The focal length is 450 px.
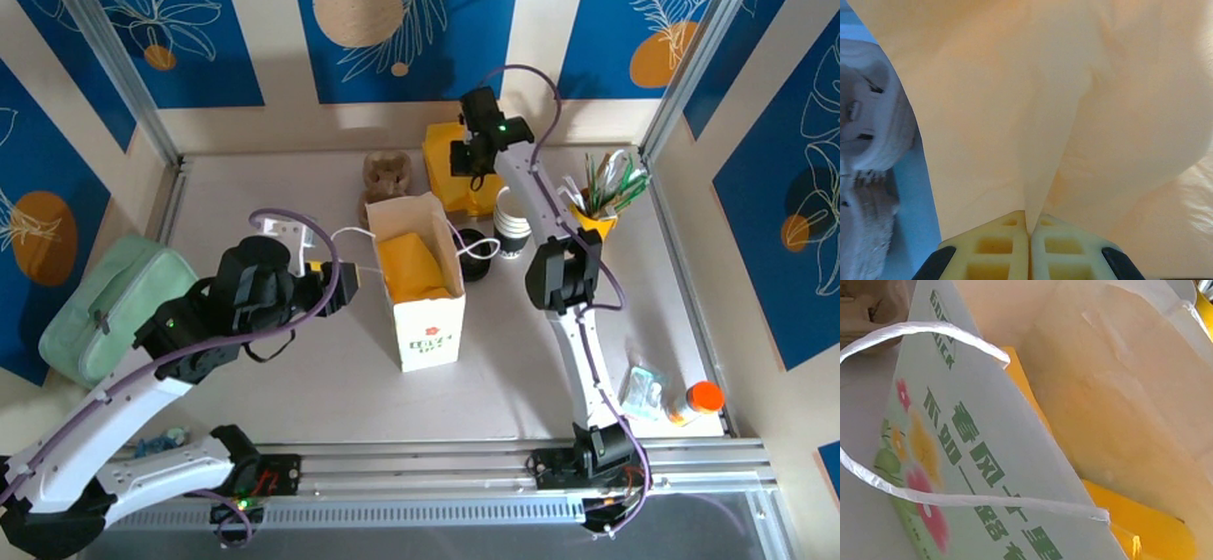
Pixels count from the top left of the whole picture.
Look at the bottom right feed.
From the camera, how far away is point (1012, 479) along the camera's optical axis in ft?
0.659

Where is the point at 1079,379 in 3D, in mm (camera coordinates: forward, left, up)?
(325, -37, 28)

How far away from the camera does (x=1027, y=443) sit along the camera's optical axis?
18.4cm

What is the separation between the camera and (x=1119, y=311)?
27.3cm

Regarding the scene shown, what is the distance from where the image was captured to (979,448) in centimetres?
21.4

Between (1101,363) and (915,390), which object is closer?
(915,390)

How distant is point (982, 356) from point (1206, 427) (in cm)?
14.3

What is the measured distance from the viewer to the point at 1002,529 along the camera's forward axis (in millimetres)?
226

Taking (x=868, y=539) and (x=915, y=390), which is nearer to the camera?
(x=915, y=390)

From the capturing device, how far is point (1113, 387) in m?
0.304

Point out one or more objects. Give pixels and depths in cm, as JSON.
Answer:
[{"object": "white paper bag", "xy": [978, 532], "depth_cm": 25.1}]

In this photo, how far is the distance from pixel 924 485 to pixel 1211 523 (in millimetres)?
183

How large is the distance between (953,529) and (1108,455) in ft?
0.407

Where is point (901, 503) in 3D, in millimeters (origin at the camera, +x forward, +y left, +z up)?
(373, 105, -71)

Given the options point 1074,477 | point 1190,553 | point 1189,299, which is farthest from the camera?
point 1189,299

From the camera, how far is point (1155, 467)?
11.81 inches

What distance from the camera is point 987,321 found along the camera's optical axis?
298 mm

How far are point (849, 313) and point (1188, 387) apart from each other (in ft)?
1.092
